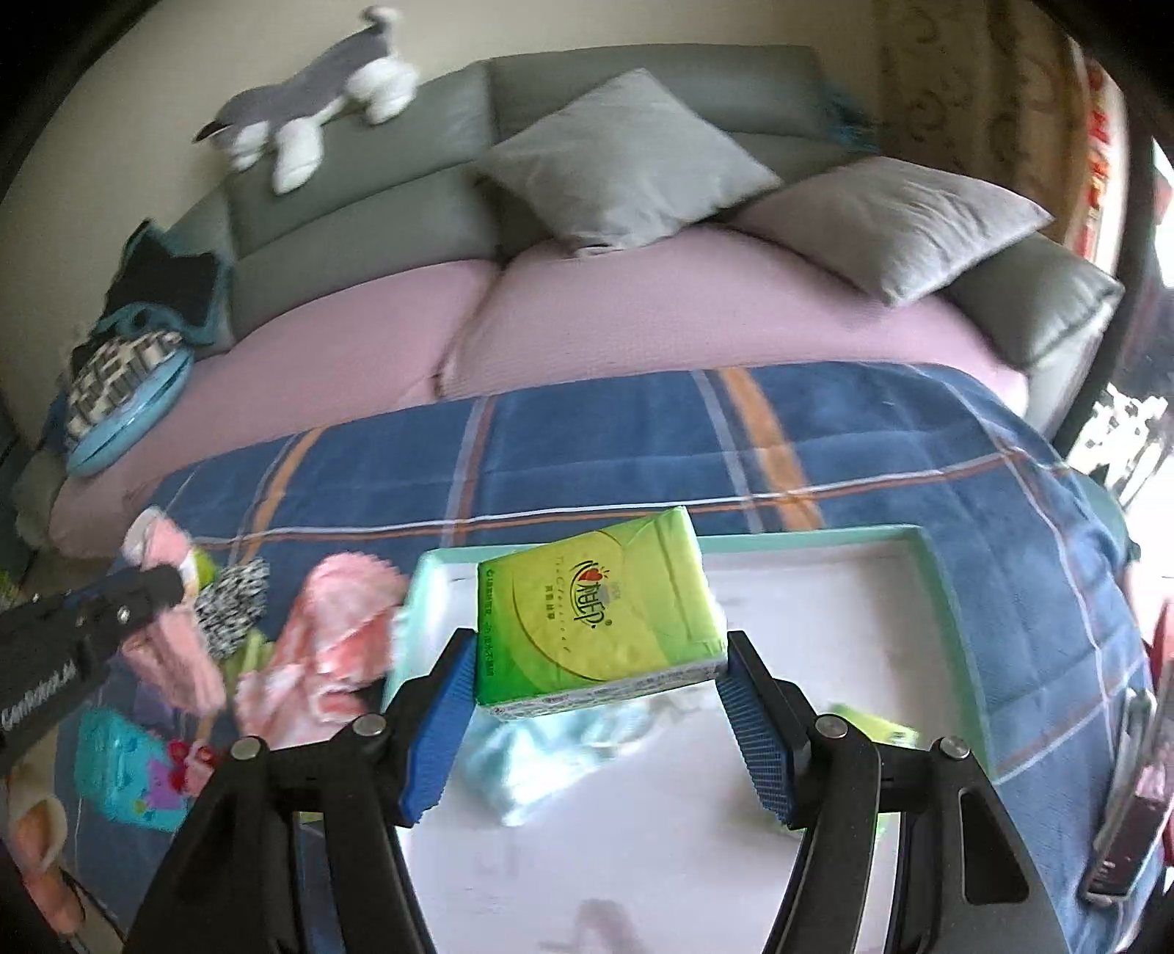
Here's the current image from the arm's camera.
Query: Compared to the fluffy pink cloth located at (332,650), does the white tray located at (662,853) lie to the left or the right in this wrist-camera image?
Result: right
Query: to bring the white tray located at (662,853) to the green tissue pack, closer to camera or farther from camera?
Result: closer
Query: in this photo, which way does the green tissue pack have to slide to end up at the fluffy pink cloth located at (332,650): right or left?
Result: left
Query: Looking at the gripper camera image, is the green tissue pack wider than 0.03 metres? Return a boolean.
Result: True
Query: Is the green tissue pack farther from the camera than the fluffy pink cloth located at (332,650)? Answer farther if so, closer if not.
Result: closer
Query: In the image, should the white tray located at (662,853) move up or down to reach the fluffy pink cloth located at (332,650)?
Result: up
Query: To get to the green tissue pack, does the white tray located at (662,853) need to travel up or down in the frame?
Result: up
